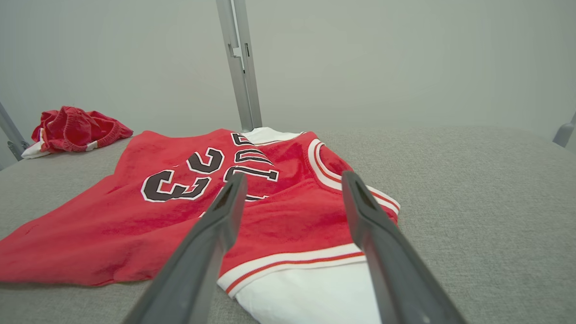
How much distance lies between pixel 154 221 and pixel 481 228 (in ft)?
1.08

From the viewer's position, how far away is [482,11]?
0.57 metres

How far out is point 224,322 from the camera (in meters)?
0.18

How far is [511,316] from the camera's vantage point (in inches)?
6.51

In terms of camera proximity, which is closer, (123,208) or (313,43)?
(123,208)

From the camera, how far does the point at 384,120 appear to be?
2.411ft

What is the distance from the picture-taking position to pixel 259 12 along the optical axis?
0.62 metres

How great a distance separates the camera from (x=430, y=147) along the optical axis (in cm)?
36.4

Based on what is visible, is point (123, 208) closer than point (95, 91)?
Yes

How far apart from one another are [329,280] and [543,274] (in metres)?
0.18

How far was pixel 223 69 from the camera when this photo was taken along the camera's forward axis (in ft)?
2.33

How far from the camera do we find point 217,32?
658mm

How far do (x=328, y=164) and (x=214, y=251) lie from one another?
0.22m

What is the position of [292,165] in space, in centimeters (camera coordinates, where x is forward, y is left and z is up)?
(31.8, -0.6, -0.5)

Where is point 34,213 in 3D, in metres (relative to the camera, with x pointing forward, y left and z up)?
(0.293, 0.332, -0.067)

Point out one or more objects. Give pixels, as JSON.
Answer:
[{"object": "garment", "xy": [121, 239]}]

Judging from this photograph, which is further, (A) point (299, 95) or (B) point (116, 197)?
(A) point (299, 95)

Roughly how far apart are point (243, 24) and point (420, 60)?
0.49m
